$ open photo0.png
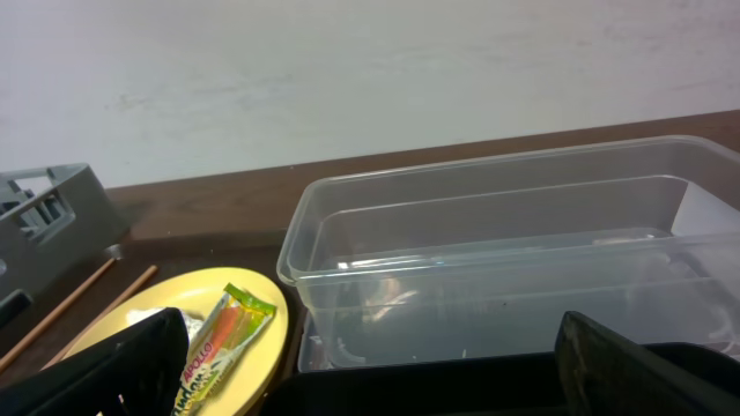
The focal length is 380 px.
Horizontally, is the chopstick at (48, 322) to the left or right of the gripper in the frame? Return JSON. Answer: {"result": "left"}
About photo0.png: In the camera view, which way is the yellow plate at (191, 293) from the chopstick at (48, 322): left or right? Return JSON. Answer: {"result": "right"}
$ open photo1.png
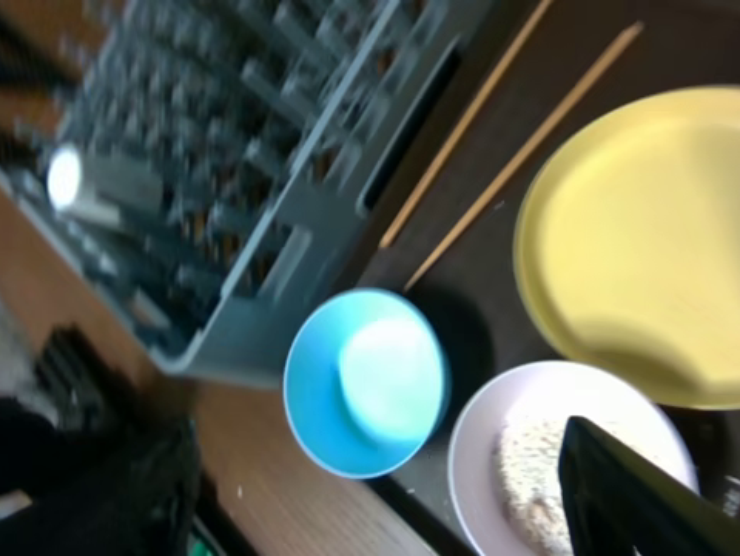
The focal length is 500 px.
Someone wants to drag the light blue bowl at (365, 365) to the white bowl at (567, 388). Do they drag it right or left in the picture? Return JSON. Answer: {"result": "right"}
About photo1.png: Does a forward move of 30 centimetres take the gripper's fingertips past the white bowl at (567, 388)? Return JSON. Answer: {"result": true}
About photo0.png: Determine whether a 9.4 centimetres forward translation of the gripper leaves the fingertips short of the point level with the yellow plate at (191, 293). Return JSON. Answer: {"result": true}
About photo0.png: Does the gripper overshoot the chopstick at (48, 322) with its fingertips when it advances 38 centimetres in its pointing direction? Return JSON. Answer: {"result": true}
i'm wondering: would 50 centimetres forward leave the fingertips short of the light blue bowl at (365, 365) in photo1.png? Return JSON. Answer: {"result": false}
